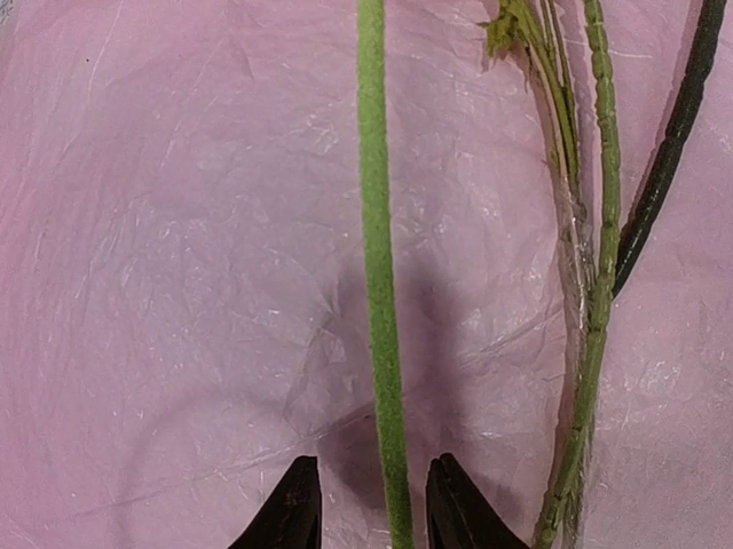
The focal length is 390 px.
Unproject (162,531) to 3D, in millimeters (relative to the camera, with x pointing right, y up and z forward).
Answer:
(-78, -98, 111)

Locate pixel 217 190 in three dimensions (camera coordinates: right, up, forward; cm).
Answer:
(-4.4, 2.4, 10.6)

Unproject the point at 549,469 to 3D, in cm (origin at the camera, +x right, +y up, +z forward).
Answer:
(5.2, -5.7, 9.5)

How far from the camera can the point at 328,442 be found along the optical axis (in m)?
0.10

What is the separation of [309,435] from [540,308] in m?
0.07

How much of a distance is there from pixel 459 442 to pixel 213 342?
0.248ft

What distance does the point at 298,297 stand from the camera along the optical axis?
10.3cm

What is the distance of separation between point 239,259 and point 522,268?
7.7 cm

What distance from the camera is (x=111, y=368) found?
11.3 centimetres

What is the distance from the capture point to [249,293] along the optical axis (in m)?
0.10

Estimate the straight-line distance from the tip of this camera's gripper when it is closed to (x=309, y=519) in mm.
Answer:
21

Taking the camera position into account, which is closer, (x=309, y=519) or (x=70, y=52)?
(x=309, y=519)

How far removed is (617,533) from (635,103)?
138 mm

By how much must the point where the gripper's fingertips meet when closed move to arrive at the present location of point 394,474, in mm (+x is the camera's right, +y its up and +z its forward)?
(6, -5, 7)

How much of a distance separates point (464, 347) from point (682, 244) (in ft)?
0.24

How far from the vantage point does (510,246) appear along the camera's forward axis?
0.321 feet

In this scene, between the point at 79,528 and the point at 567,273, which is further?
the point at 79,528

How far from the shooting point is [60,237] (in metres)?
0.12

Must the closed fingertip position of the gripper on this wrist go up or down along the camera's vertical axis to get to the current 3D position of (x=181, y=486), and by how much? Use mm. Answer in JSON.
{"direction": "down", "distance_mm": 21}

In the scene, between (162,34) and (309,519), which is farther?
(162,34)

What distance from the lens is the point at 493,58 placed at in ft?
0.32

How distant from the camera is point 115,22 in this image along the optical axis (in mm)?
114

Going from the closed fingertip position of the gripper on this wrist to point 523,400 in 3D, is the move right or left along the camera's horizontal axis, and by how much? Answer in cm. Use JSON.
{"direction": "right", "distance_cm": 4.1}

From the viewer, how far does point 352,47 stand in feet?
0.34

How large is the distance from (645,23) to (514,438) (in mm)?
145
